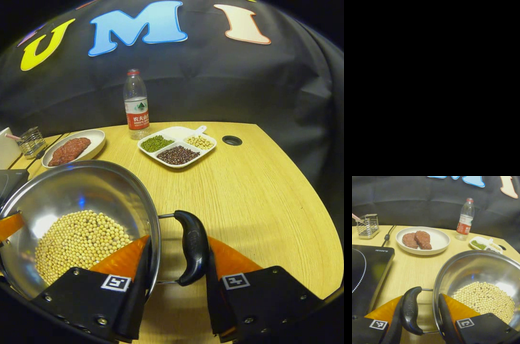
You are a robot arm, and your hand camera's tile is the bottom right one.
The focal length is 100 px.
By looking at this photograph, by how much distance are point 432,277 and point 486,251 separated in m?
0.170

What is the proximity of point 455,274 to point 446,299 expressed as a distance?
9.4cm

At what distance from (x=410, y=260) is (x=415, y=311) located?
0.734ft

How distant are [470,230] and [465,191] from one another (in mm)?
280

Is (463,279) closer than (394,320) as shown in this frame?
No

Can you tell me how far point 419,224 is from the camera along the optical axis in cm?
53.3

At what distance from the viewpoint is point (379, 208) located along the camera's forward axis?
0.416 m

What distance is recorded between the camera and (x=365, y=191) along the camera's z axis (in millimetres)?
309

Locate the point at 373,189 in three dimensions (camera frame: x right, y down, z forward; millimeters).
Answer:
(-332, -456, 317)

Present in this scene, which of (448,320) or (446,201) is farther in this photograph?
(446,201)

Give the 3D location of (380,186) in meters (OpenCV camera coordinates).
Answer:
(-0.288, -0.463, 0.319)

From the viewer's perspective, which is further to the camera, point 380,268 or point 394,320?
point 380,268

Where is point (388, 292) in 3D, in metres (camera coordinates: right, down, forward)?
(-0.109, 0.089, 0.199)

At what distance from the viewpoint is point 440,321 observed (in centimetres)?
9.0

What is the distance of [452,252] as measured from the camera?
37.2 centimetres

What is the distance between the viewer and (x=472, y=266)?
0.772 feet

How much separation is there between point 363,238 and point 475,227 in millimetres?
644

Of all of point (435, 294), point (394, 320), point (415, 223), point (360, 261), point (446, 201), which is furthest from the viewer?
point (415, 223)

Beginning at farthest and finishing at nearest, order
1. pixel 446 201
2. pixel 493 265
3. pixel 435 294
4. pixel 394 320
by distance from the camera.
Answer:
1. pixel 446 201
2. pixel 493 265
3. pixel 435 294
4. pixel 394 320

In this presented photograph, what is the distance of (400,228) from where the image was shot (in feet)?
1.600

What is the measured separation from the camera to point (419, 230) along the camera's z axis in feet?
1.456

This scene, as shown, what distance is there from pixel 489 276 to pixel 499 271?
3.6cm

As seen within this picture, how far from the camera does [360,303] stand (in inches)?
4.34
